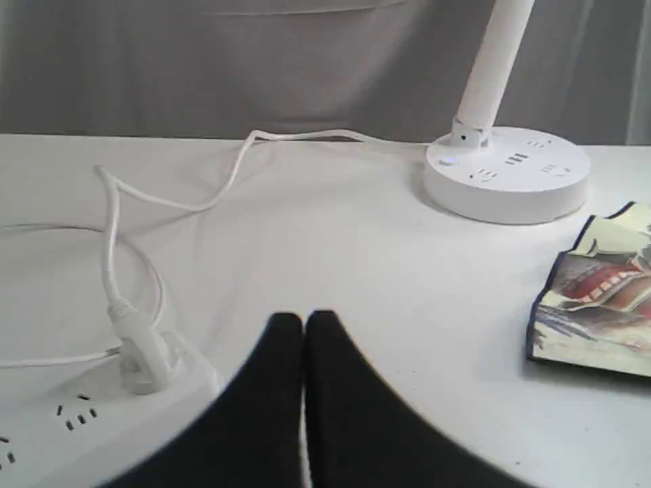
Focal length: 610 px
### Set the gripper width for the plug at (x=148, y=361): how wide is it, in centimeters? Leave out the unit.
2.5

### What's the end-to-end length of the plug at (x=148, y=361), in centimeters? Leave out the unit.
4.7

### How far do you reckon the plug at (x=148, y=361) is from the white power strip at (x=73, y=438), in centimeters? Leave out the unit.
5.1

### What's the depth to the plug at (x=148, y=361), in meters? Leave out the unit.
0.335

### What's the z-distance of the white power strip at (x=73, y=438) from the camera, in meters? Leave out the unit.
0.314

